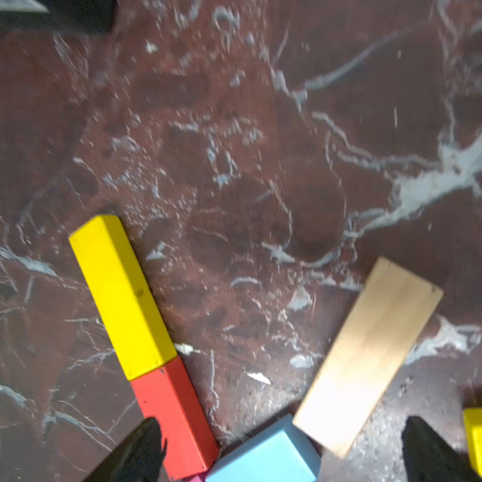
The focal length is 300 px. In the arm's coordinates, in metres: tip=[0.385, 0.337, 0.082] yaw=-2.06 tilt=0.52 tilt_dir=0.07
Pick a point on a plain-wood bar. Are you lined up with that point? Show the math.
Plain-wood bar: at (368, 354)
Spot straight below the gripper: (318, 359)
Error right in the picture ≈ 0.026 m
Error up in the picture ≈ 0.009 m
Picture right, in the arm's axes = (cos(yaw), sin(yaw)) = (cos(-2.06), sin(-2.06)) = (-0.470, -0.883)
Picture up, in the arm's axes = (-sin(yaw), cos(yaw)) = (0.883, -0.470)
Move = error right * picture right + error up * picture up = 0.026 * (-0.470, -0.883) + 0.009 * (0.883, -0.470) = (-0.004, -0.027) m
Target = tip + move = (0.385, 0.337) + (-0.004, -0.027) = (0.381, 0.310) m
Length of the move = sqrt((-0.004)^2 + (-0.027)^2) = 0.027 m
Lined up (within 0.02 m)? 0.027 >= 0.02, so no
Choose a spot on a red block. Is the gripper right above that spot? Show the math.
Red block: at (174, 419)
Spot straight below the gripper: (318, 359)
Error right in the picture ≈ -0.081 m
Error up in the picture ≈ -0.037 m
Picture right, in the arm's axes = (cos(yaw), sin(yaw)) = (cos(-2.06), sin(-2.06)) = (-0.470, -0.883)
Picture up, in the arm's axes = (-sin(yaw), cos(yaw)) = (0.883, -0.470)
Move = error right * picture right + error up * picture up = -0.081 * (-0.470, -0.883) + (-0.037) * (0.883, -0.470) = (0.005, 0.089) m
Target = tip + move = (0.385, 0.337) + (0.005, 0.089) = (0.390, 0.426) m
Length of the move = sqrt(0.005^2 + 0.089^2) = 0.089 m
Lined up (within 0.02 m)? 0.089 >= 0.02, so no
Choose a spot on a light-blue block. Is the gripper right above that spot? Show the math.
Light-blue block: at (262, 469)
Spot straight below the gripper: (318, 359)
Error right in the picture ≈ -0.028 m
Error up in the picture ≈ -0.054 m
Picture right, in the arm's axes = (cos(yaw), sin(yaw)) = (cos(-2.06), sin(-2.06)) = (-0.470, -0.883)
Picture up, in the arm's axes = (-sin(yaw), cos(yaw)) = (0.883, -0.470)
Move = error right * picture right + error up * picture up = -0.028 * (-0.470, -0.883) + (-0.054) * (0.883, -0.470) = (-0.035, 0.050) m
Target = tip + move = (0.385, 0.337) + (-0.035, 0.050) = (0.350, 0.387) m
Length of the move = sqrt((-0.035)^2 + 0.050^2) = 0.061 m
Lined up (within 0.02 m)? 0.061 >= 0.02, so no
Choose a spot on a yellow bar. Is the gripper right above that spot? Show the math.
Yellow bar: at (121, 294)
Spot straight below the gripper: (318, 359)
Error right in the picture ≈ -0.115 m
Error up in the picture ≈ 0.028 m
Picture right, in the arm's axes = (cos(yaw), sin(yaw)) = (cos(-2.06), sin(-2.06)) = (-0.470, -0.883)
Picture up, in the arm's axes = (-sin(yaw), cos(yaw)) = (0.883, -0.470)
Move = error right * picture right + error up * picture up = -0.115 * (-0.470, -0.883) + 0.028 * (0.883, -0.470) = (0.079, 0.088) m
Target = tip + move = (0.385, 0.337) + (0.079, 0.088) = (0.464, 0.425) m
Length of the move = sqrt(0.079^2 + 0.088^2) = 0.118 m
Lined up (within 0.02 m)? 0.118 >= 0.02, so no
